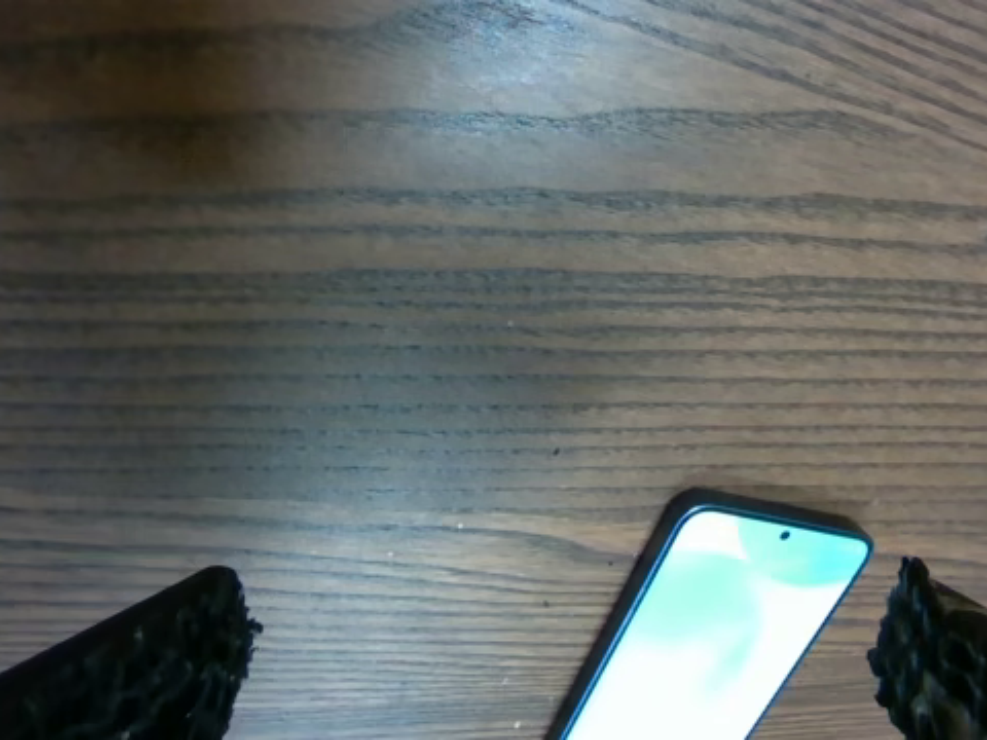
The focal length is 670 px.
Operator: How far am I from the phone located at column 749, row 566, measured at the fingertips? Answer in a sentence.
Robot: Measured at the fingertips, my distance to the phone located at column 749, row 566 is 4.9 inches.
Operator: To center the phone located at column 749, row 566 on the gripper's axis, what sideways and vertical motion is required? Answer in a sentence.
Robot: The gripper should go 2.1 inches to the right and 2.8 inches down.
